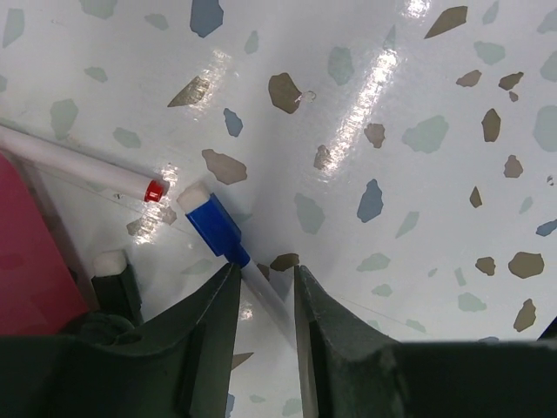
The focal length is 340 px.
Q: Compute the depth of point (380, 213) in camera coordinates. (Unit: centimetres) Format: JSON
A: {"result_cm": 15}
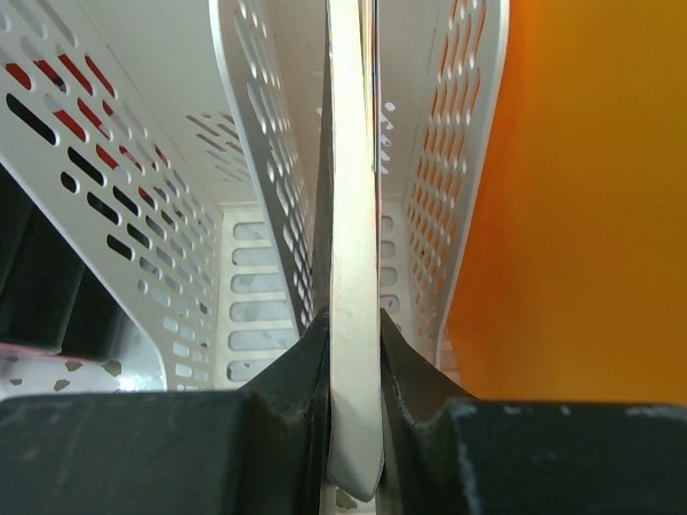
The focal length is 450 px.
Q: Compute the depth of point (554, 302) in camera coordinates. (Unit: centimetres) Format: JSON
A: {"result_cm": 14}
